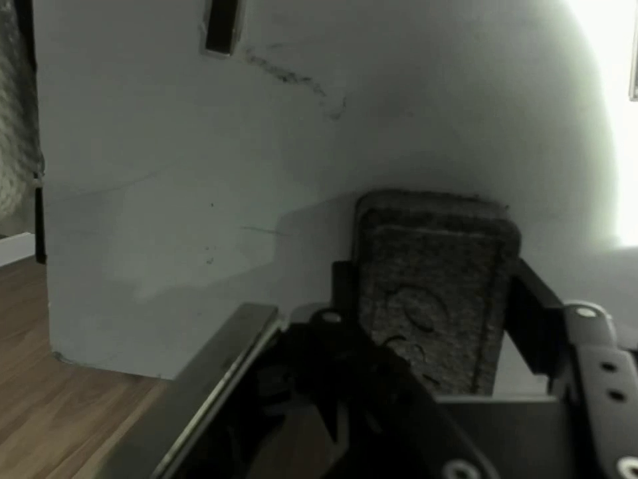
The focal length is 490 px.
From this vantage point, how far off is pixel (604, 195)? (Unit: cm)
Looks like 16.5 cm.
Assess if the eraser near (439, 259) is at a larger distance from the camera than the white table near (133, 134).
no
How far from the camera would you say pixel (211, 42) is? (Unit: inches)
Around 6.8 in.
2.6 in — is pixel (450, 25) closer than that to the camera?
no
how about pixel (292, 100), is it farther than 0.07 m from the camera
yes
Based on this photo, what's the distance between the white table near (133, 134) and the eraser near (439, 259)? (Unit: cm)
The distance is about 12.1 cm.
